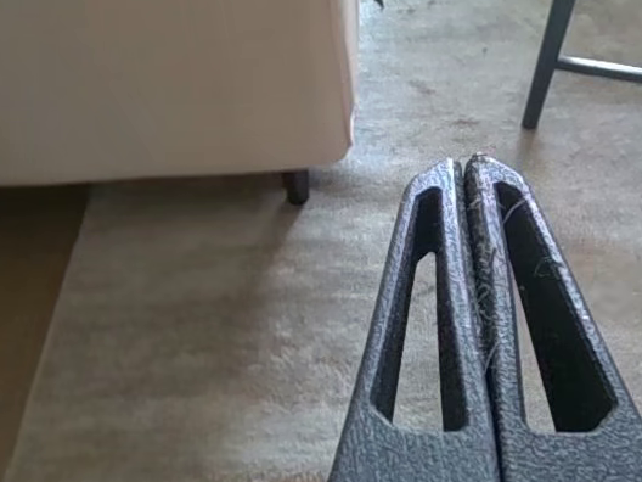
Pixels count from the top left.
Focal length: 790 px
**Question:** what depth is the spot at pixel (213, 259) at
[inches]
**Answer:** 46.1 in.

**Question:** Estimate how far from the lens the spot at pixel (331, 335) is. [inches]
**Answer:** I'd say 41.9 in.

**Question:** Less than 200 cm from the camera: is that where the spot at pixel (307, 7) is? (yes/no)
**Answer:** Yes

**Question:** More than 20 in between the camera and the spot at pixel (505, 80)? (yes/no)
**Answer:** Yes

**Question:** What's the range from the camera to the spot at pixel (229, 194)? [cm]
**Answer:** Somewhere near 124.7 cm.

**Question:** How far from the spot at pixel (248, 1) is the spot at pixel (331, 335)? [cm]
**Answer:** Approximately 44.9 cm.

